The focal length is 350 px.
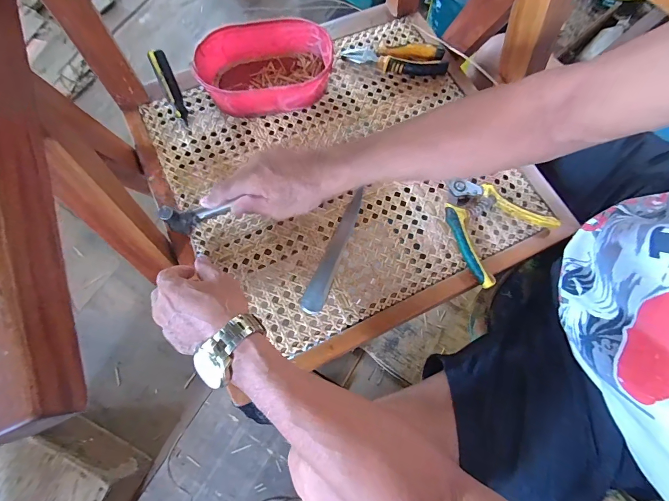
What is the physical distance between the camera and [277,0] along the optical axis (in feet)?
3.88

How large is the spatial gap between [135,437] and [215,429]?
17.2 cm

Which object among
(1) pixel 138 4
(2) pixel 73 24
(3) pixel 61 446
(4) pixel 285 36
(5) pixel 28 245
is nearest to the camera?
(5) pixel 28 245

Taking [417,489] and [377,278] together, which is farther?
[377,278]

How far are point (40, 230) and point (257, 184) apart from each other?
209 millimetres

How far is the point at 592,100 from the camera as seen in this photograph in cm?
27.0

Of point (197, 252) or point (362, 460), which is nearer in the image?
point (362, 460)

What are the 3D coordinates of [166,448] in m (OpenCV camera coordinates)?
(-0.378, 0.445, 0.785)

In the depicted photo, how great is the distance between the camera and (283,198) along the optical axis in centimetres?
39.3

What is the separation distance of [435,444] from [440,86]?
49.5 centimetres

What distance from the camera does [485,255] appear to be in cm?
46.3

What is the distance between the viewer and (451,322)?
2.937 ft

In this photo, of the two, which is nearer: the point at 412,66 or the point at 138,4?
the point at 412,66

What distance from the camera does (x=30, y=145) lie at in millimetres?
247

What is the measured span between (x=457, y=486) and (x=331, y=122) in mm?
465

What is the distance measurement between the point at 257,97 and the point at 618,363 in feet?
1.60

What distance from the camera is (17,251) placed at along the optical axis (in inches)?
7.26

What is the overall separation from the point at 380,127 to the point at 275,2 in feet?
3.19

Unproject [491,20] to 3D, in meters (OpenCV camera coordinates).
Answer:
(0.213, -0.312, 0.473)

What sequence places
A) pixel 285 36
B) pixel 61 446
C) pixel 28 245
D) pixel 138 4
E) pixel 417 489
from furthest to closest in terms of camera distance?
pixel 138 4
pixel 61 446
pixel 285 36
pixel 417 489
pixel 28 245

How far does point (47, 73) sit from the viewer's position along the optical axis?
3.486 ft

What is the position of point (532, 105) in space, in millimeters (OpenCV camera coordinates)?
(175, -128, 308)

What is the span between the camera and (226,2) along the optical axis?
3.860 ft
